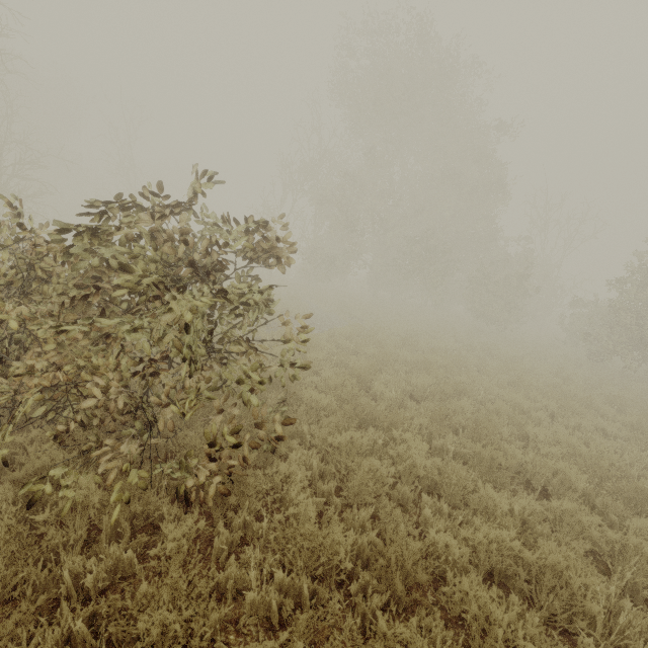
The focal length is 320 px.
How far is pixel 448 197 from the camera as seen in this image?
2197cm

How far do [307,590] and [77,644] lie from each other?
1.74m

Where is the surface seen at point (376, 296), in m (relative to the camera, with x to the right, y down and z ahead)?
(4.25, -2.27, 26.44)

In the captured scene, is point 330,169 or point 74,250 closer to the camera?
point 74,250

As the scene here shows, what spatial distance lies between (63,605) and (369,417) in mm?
5011

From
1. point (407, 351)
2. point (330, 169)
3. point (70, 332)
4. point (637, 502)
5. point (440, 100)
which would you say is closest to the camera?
point (70, 332)

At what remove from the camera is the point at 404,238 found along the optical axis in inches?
789

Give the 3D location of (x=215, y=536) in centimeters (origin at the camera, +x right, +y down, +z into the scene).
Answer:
(-118, 230, 352)

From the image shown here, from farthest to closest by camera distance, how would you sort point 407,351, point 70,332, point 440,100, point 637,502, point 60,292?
point 440,100 > point 407,351 > point 637,502 > point 60,292 > point 70,332

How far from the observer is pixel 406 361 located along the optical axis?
10969mm

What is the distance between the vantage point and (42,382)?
132 inches

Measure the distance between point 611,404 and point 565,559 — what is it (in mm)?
9247

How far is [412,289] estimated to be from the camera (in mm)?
27578

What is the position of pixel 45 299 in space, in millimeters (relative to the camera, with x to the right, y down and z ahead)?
(-3334, -297, 3873)

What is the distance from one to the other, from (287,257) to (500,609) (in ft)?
13.9

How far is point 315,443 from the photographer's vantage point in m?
5.70

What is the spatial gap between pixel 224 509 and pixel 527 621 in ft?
10.5

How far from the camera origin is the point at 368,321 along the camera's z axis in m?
17.9

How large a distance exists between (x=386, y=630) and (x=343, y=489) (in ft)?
6.73

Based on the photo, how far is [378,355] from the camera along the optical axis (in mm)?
10023

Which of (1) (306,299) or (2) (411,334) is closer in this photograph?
(2) (411,334)

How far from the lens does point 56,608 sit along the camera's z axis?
2.69 metres

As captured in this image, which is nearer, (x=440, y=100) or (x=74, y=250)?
(x=74, y=250)
